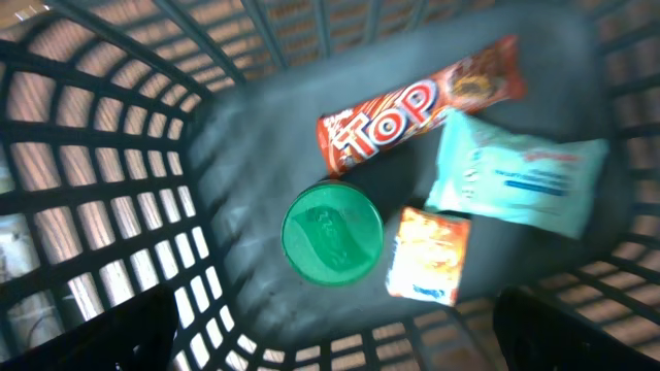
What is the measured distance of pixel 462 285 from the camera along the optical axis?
293mm

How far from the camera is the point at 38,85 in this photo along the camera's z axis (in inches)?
6.27

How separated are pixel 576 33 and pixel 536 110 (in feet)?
0.228

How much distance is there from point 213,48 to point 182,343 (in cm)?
19.2

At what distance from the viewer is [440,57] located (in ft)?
0.921

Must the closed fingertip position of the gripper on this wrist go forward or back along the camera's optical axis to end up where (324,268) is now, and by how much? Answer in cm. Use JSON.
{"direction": "forward", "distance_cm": 11.5}

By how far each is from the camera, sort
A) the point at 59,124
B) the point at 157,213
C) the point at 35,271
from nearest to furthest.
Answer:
the point at 35,271
the point at 59,124
the point at 157,213

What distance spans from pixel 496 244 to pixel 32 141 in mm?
323

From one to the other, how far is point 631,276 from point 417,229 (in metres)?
0.160

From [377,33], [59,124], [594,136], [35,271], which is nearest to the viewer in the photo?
[35,271]

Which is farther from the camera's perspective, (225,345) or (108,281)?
(225,345)

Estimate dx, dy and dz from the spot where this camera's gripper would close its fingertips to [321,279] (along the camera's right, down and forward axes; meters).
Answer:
(-0.006, 0.025, 0.115)

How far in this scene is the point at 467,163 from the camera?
0.267m

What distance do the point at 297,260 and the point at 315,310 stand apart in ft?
0.362

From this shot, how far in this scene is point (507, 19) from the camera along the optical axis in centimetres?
27.4

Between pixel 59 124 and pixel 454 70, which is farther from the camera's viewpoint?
pixel 454 70

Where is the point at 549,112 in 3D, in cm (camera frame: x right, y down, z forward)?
(18.4, -6.2, 28.2)

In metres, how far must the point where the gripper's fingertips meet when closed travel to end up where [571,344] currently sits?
0.057

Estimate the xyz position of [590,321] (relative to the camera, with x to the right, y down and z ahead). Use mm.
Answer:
(174, 92, 224)

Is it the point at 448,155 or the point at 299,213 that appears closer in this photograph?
the point at 299,213

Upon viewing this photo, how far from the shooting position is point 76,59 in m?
0.167

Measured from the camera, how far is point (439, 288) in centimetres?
26.6

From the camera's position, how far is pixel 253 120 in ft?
0.956

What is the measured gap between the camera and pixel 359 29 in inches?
9.45

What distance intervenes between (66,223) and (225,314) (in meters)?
0.147

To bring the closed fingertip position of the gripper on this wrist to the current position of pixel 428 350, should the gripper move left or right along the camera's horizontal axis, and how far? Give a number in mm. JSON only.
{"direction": "right", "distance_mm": 73}

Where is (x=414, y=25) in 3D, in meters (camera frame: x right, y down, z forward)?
(0.064, -0.126, 0.261)
